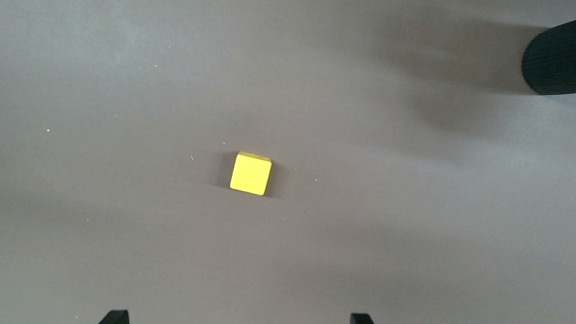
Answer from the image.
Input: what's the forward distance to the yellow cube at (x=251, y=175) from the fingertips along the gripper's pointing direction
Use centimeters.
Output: Around 37.3 centimeters.
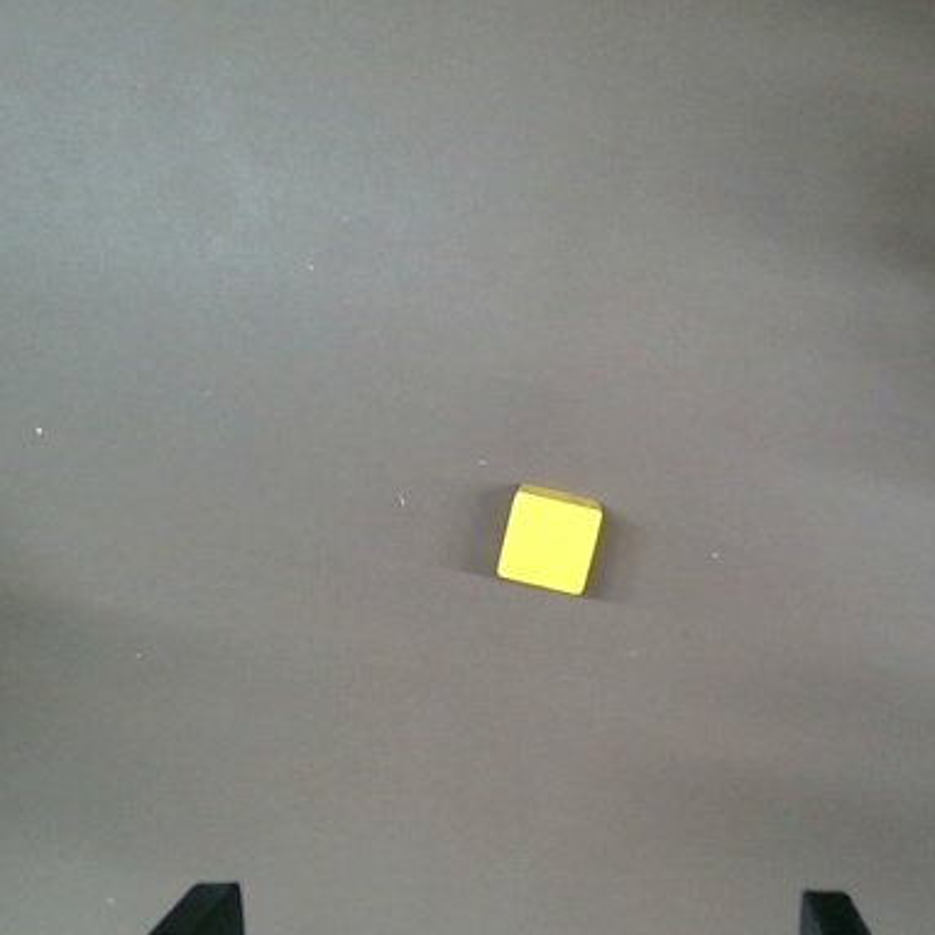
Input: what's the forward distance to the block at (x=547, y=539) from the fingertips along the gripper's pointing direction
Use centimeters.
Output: Around 37.4 centimeters.
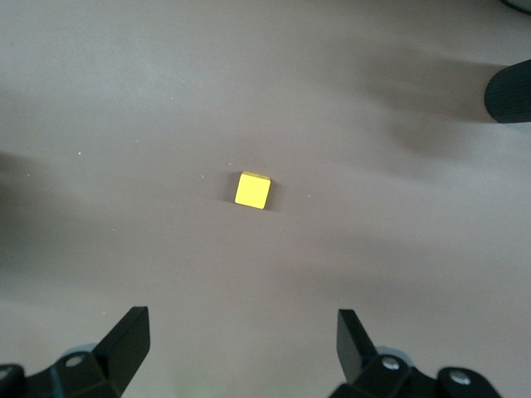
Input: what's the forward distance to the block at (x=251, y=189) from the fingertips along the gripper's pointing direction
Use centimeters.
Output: Around 37.4 centimeters.
